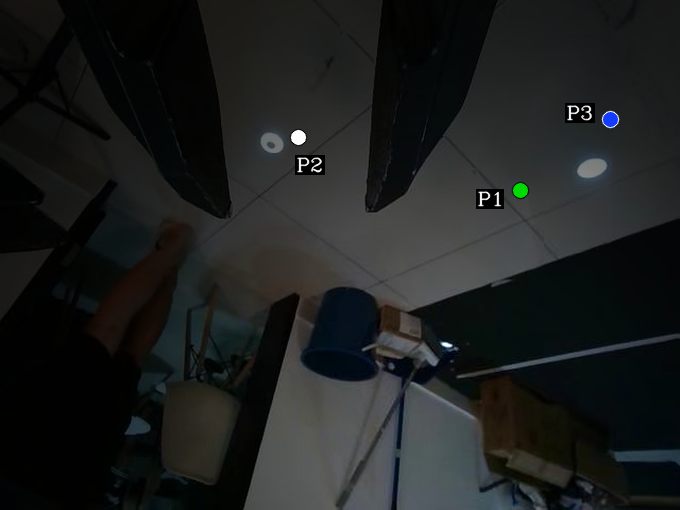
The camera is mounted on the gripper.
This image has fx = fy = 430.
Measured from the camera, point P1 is 1.074m away.
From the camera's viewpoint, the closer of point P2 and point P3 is point P3.
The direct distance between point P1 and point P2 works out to 0.568m.
